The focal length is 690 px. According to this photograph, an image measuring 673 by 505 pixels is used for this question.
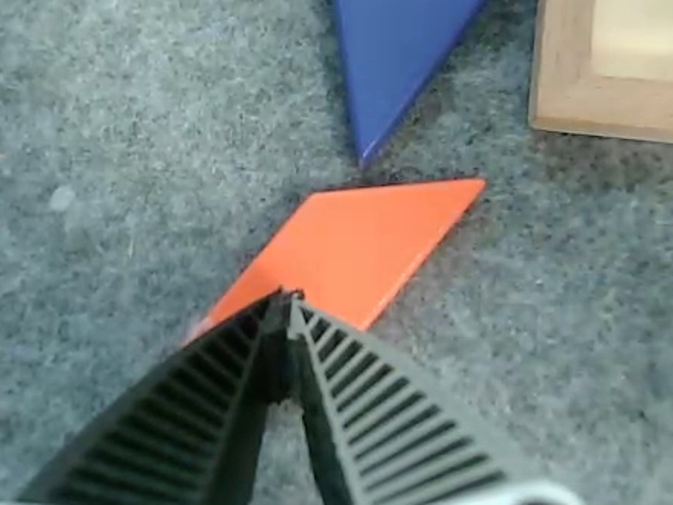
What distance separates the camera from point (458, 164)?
5.55 inches

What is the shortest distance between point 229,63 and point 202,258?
4.3cm

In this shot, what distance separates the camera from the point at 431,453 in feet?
0.286

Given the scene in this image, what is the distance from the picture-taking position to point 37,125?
0.150 metres

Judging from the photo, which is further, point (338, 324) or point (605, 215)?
point (605, 215)

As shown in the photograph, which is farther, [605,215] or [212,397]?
[605,215]

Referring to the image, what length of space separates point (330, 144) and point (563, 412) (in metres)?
0.070

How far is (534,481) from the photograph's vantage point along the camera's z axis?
0.264 ft

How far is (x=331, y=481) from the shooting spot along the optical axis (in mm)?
92

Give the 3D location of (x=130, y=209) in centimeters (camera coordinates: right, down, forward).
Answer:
(-4.4, -0.9, 14.6)

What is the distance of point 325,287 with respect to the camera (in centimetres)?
13.2

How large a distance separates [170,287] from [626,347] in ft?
0.298

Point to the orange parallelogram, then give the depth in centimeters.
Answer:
(365, 244), 13.2 centimeters

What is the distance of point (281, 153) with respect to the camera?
144 millimetres

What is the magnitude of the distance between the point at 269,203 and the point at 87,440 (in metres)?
0.066

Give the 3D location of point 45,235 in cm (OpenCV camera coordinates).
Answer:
(-6.2, -0.4, 14.7)

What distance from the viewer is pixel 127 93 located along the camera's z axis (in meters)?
0.149

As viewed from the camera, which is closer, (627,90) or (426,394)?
(426,394)
